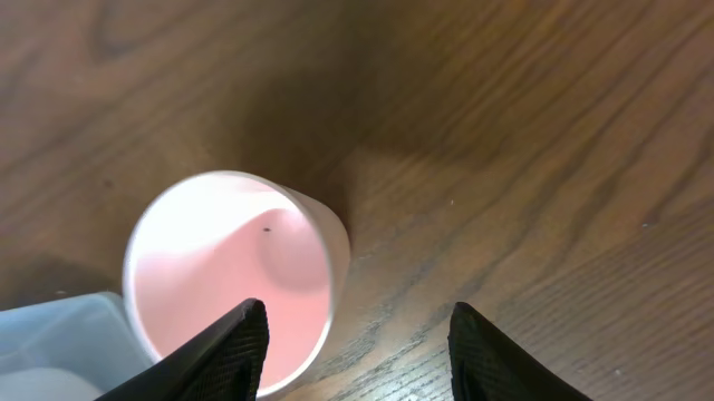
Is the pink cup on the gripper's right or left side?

left

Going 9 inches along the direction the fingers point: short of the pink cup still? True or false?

False

